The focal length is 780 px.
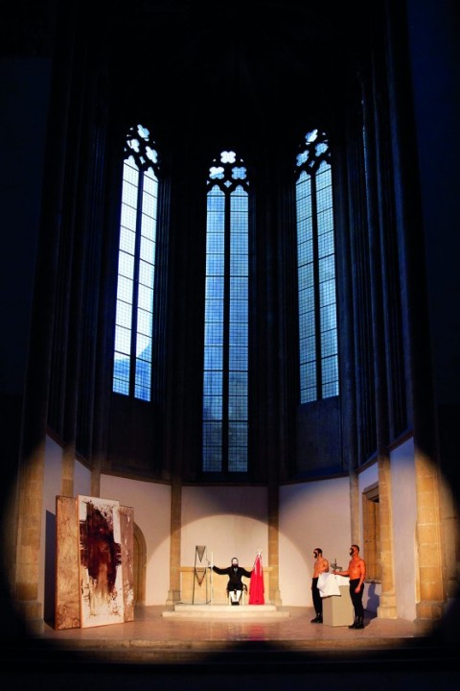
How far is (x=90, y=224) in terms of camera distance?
1936 centimetres

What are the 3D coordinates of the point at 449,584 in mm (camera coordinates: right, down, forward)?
(3438, 3738, 12188)

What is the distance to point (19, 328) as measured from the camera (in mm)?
13008

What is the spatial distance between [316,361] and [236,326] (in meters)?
2.88

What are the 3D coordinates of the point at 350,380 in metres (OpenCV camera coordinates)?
(3.07, 0.89, 19.91)

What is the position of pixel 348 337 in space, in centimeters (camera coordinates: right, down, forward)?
(307, -21, 2023)

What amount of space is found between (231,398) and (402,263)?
9797mm

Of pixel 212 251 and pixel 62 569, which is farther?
pixel 212 251

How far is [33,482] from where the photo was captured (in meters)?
12.6

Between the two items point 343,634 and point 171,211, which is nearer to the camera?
point 343,634

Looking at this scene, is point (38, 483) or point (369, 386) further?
point (369, 386)

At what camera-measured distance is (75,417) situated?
648 inches

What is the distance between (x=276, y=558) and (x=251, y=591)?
3.68m

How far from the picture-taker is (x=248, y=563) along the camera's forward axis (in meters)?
21.3

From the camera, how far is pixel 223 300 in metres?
23.5

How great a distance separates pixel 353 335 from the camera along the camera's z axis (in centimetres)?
2005

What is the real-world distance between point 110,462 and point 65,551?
22.2 feet

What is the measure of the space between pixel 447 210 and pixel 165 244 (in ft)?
36.5

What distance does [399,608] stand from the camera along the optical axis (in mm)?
14953

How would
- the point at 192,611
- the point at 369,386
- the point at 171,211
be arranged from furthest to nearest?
the point at 171,211 → the point at 369,386 → the point at 192,611

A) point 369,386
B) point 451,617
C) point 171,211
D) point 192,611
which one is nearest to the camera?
point 451,617

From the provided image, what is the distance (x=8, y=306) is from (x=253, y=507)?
10958 millimetres

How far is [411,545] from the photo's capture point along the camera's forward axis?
14070 millimetres
